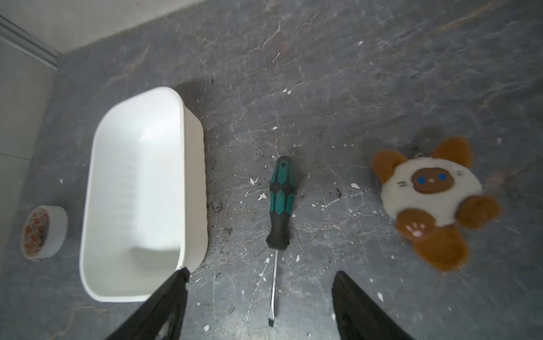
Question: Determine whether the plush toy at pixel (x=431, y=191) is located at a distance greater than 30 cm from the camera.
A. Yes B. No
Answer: B.

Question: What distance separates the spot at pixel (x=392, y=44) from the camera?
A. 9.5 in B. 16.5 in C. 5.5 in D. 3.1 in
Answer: A.

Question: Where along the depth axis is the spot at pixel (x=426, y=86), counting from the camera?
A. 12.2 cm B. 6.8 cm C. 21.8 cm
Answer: C.

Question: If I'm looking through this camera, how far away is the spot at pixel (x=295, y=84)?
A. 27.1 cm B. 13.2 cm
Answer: A.

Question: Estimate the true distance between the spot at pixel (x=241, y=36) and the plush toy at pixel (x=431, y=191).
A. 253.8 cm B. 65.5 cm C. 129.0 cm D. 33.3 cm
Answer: D.

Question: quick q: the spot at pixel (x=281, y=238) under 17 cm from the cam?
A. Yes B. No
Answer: B.

